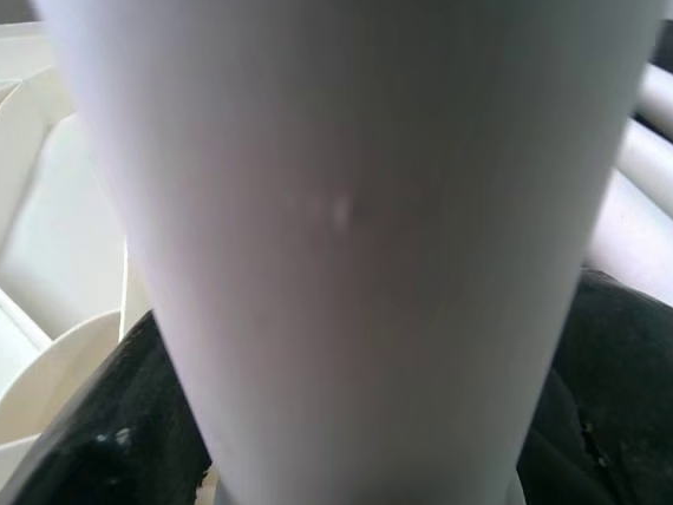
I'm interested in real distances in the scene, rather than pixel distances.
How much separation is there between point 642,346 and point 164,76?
0.214 feet

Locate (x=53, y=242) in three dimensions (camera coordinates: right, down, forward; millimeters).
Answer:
(-123, -4, 210)

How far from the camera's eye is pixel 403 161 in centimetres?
4.3

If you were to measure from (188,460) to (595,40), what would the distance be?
0.069m

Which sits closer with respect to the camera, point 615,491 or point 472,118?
point 472,118

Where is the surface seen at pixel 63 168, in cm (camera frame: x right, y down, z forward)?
(-14.3, -4.4, 25.2)

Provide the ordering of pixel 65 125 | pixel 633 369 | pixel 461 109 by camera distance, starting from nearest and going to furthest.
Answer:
pixel 461 109
pixel 633 369
pixel 65 125

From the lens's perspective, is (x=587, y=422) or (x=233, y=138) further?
(x=587, y=422)

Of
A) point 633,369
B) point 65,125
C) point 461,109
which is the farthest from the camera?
point 65,125

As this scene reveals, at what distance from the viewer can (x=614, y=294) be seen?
0.067 meters

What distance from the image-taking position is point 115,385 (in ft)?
0.206

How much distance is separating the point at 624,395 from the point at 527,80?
0.046 meters

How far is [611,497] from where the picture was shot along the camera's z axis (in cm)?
6.5

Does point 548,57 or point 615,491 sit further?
point 615,491

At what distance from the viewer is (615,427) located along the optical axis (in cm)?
6.4

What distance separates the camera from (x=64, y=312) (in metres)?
0.174

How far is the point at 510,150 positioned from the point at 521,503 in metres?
0.052

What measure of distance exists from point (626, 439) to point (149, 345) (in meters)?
0.067

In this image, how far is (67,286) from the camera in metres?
0.185

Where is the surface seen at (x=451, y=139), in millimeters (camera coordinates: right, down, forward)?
(10, -10, 43)

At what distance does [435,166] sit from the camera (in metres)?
0.044

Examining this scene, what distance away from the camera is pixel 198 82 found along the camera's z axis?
0.042m
